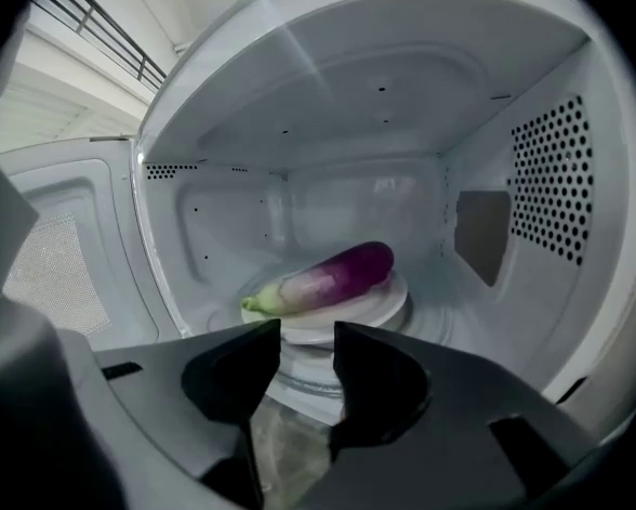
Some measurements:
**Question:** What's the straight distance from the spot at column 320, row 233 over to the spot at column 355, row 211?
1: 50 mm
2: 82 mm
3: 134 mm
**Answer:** 2

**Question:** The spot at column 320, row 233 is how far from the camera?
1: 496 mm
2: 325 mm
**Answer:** 2

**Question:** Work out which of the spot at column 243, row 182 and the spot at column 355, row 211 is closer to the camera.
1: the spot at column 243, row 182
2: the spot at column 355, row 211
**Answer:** 1

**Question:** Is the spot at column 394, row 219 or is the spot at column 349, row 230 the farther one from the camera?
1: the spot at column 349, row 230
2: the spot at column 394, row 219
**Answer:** 1

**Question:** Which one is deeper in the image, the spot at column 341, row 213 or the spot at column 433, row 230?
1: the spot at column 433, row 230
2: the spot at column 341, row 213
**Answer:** 2

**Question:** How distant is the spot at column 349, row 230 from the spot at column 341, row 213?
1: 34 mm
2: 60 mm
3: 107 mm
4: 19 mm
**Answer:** 1

